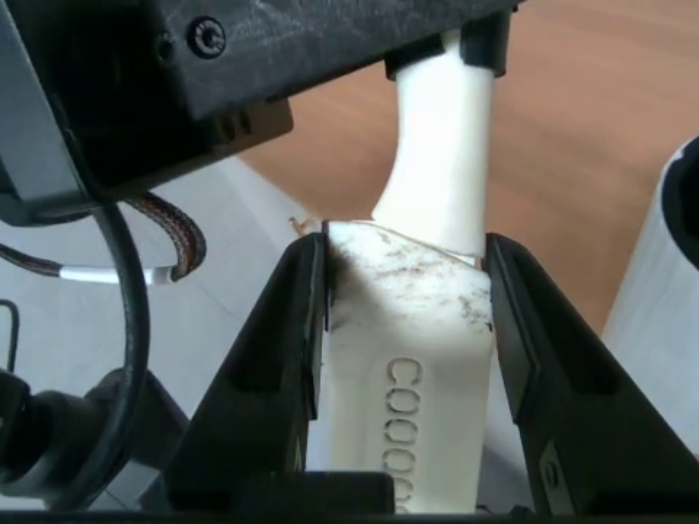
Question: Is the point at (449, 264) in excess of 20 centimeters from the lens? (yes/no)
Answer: no

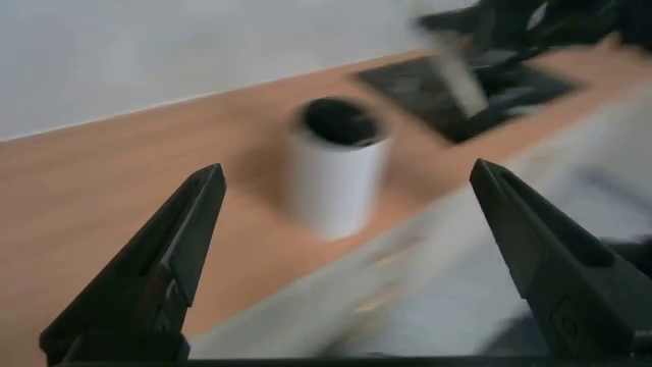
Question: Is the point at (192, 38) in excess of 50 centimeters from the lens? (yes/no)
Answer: yes

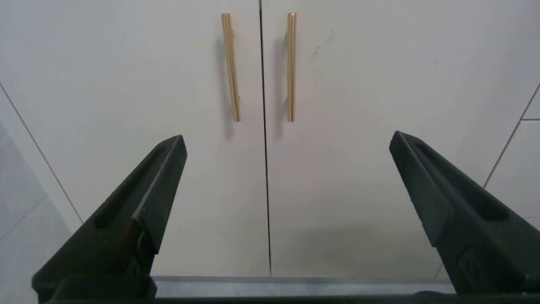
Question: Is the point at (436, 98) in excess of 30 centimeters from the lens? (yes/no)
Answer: yes

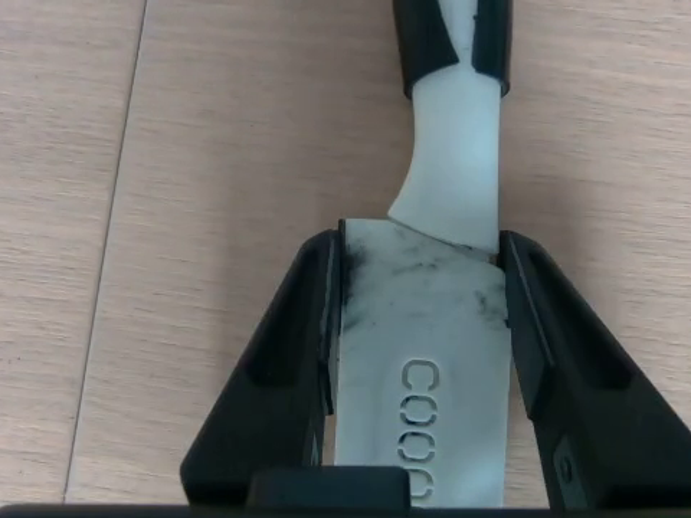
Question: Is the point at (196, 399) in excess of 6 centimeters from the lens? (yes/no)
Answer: yes

